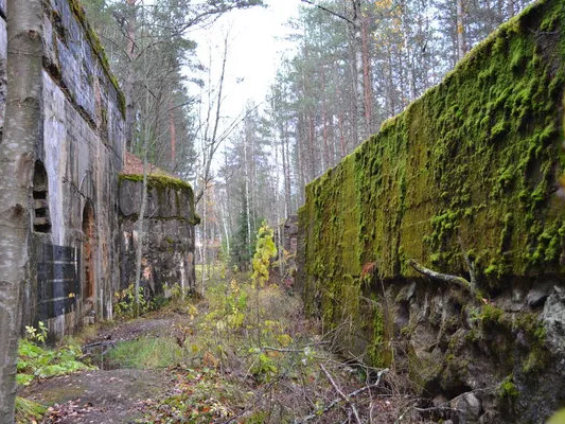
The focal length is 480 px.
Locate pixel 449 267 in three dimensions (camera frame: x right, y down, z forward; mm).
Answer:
(1289, 428, 3703)

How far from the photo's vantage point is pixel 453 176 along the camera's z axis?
12.1 feet

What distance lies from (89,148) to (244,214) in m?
16.1

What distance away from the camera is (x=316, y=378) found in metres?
3.75

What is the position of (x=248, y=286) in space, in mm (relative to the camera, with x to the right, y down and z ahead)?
(-769, 1693, 10871)

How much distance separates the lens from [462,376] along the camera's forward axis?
3380 mm

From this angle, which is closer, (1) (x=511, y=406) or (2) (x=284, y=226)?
(1) (x=511, y=406)

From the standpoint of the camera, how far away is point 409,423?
338cm

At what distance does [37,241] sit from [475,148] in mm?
6065

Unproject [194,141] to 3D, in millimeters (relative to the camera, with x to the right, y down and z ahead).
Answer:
(-5729, -4589, 31234)

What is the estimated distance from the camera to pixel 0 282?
8.51 ft

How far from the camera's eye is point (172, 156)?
84.3 ft

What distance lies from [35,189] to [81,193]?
2097 millimetres

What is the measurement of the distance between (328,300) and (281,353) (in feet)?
9.90

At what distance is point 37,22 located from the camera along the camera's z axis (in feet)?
9.05

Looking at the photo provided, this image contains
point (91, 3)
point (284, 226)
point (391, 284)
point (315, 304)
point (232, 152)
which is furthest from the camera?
point (232, 152)

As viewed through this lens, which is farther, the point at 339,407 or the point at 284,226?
the point at 284,226

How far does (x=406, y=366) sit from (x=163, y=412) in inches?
86.0

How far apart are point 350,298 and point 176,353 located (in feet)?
7.53

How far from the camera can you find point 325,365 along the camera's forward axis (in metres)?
4.37

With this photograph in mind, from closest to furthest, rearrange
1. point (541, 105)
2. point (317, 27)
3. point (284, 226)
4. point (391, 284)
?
point (541, 105), point (391, 284), point (284, 226), point (317, 27)

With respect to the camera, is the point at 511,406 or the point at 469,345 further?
the point at 469,345

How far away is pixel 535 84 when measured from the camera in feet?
9.11
